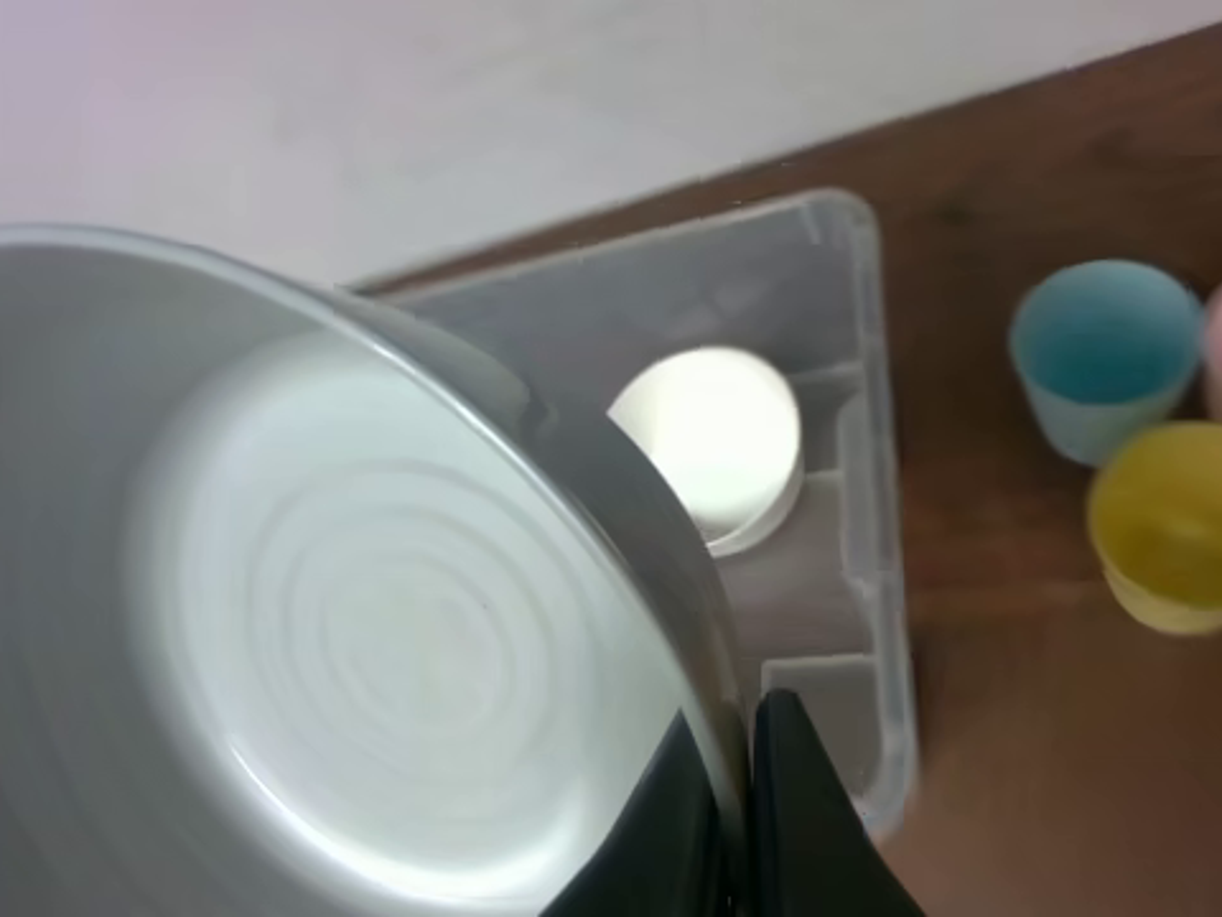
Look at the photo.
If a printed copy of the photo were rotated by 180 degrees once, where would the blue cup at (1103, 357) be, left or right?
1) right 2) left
2)
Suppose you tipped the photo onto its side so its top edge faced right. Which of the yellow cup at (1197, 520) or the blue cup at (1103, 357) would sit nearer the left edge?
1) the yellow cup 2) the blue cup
1)
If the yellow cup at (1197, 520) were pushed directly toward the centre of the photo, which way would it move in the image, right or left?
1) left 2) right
1)
